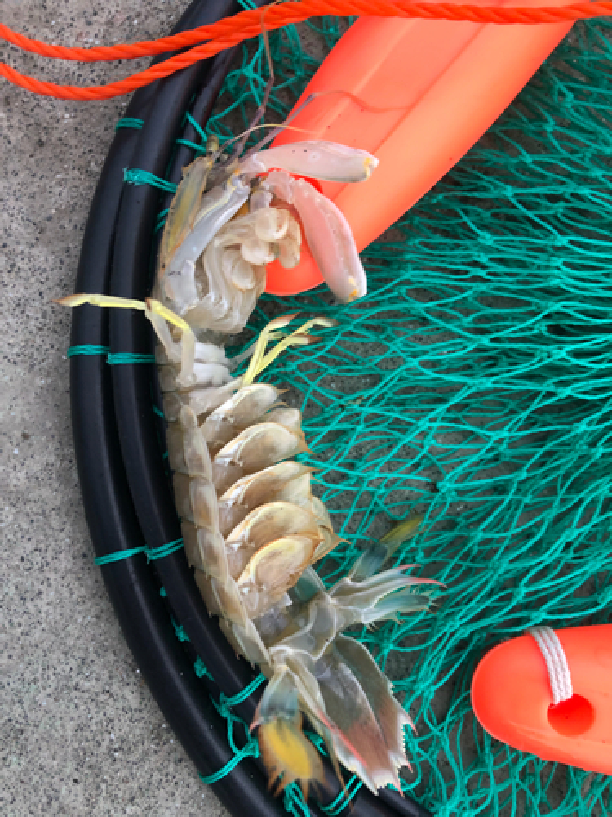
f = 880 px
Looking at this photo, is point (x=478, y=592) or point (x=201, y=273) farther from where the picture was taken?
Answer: point (x=478, y=592)
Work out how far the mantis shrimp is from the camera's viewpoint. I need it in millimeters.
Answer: 256 mm
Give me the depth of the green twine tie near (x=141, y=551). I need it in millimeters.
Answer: 268 mm
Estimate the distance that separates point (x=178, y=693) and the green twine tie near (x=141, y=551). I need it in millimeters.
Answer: 44 mm
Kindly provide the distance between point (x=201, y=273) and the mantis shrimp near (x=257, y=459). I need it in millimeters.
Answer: 56 mm
